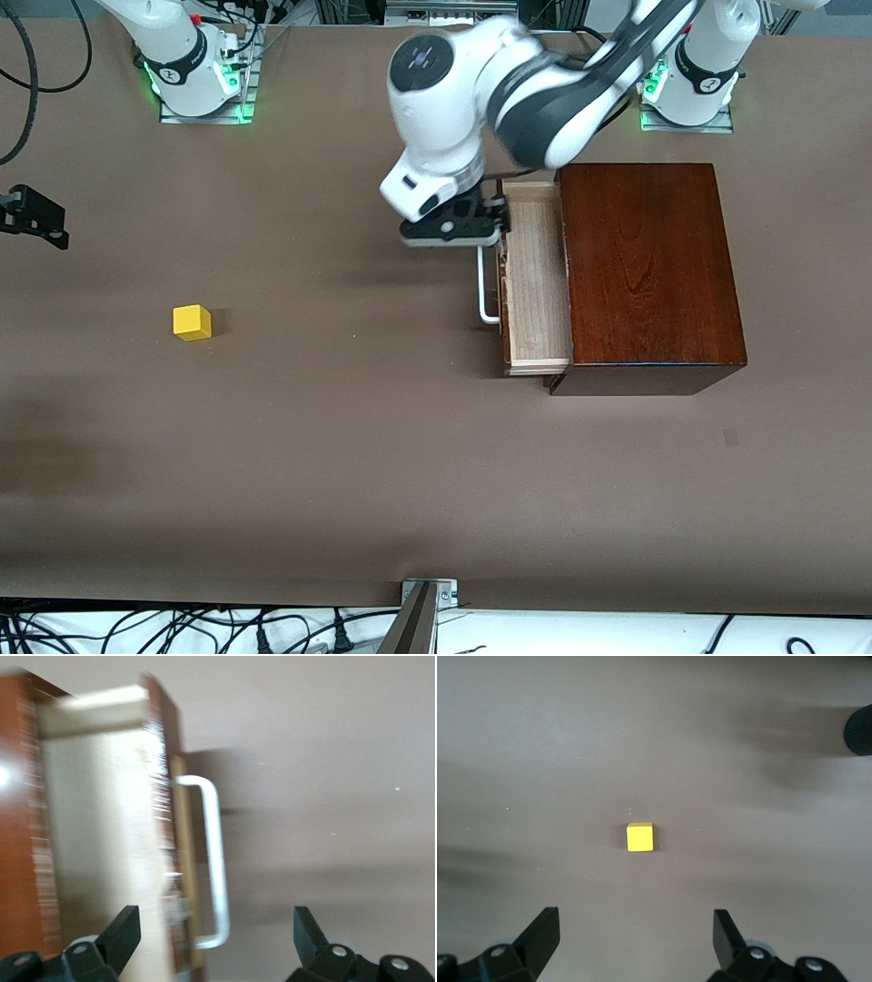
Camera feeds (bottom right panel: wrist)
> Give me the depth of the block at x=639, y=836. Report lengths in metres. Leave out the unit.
0.514
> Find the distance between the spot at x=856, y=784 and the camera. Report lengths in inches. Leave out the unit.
21.1
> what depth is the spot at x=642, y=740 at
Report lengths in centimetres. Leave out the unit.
53.4
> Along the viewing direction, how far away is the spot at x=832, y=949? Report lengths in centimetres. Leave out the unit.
59.7
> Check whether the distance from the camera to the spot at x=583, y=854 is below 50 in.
yes
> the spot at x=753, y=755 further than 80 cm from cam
no
